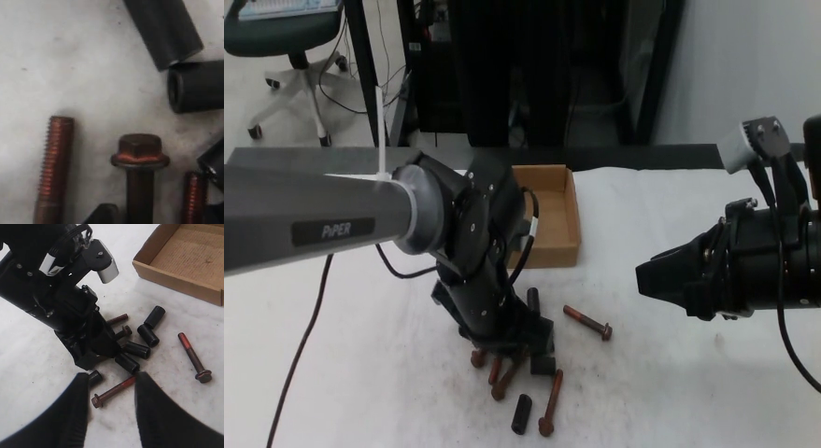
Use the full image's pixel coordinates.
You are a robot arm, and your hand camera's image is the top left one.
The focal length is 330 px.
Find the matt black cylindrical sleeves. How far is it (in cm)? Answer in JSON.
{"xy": [220, 84], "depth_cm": 10.1}
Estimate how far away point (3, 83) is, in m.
0.106
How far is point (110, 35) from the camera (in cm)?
11.1
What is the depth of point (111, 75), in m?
0.112
